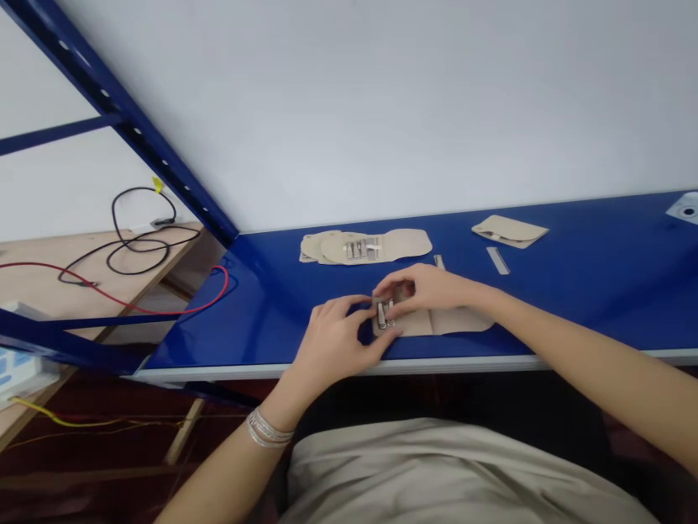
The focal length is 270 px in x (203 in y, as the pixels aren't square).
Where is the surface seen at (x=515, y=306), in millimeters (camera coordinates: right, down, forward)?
(175, 62, 266)

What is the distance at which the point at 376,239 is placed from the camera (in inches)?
19.60

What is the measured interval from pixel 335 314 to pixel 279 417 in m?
0.146

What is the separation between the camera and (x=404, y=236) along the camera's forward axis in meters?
0.487

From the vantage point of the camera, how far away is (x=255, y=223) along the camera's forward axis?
2.049 ft

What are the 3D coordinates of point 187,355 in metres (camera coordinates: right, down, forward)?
(-0.276, 0.215, 0.461)

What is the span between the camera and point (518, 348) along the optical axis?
290mm

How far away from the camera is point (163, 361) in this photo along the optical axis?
17.06 inches

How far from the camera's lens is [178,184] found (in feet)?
1.700

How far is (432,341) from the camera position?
0.310 m

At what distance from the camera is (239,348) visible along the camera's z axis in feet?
1.825

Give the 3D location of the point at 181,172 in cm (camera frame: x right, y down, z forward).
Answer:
(-29.7, -21.3, 50.6)

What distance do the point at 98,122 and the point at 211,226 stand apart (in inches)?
9.70

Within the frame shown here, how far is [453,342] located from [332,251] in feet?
0.902

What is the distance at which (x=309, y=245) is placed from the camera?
1.642ft
